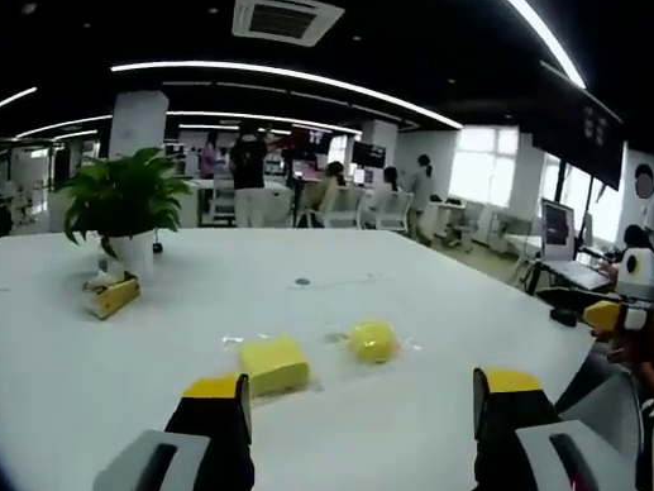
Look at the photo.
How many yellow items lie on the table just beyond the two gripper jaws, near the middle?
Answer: Two yellow items.
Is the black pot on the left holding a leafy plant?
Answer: There is a leafy plant on the left, but its pot is white, not black.
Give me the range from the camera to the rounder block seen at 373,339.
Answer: around 0.42 meters
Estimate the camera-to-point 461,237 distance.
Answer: around 4.60 meters
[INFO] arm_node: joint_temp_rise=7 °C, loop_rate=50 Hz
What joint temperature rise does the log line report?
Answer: The log line reports a joint temperature rise of 7 °C.
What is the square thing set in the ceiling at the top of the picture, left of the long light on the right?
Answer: It is a ceiling air vent.
